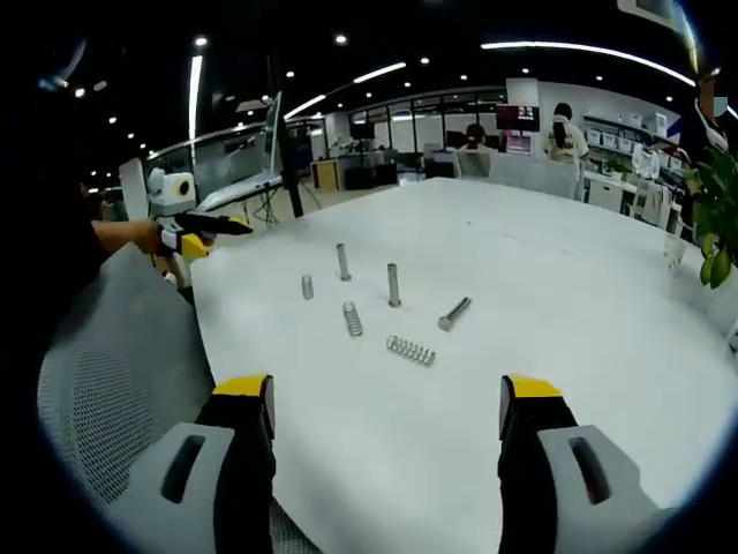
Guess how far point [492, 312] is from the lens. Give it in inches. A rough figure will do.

around 11in

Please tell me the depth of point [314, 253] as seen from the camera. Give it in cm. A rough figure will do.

around 50cm

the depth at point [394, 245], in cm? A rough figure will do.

around 49cm

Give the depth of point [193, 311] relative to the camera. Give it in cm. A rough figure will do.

around 35cm

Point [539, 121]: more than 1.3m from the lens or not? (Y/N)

Y

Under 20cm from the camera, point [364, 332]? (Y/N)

N

